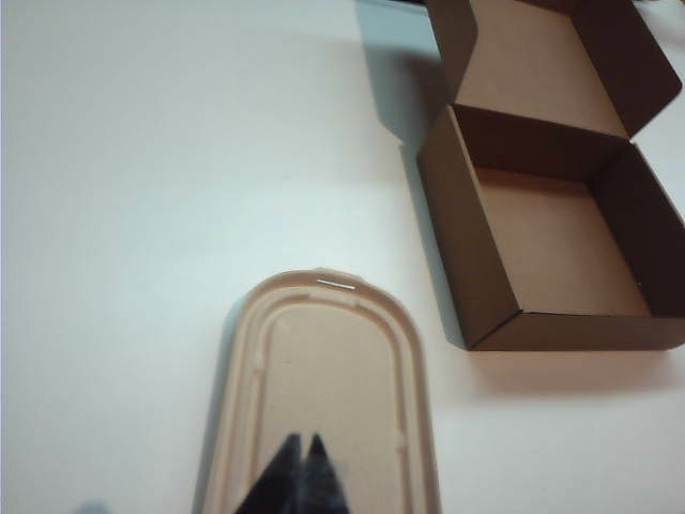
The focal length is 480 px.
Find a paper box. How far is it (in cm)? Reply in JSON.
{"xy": [550, 229], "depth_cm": 44.3}
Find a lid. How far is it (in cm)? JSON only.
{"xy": [321, 397], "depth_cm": 28.7}
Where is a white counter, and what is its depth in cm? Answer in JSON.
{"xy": [139, 161], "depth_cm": 33.4}
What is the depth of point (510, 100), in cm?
43.5
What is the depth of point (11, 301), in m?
0.258
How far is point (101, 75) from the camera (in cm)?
36.4
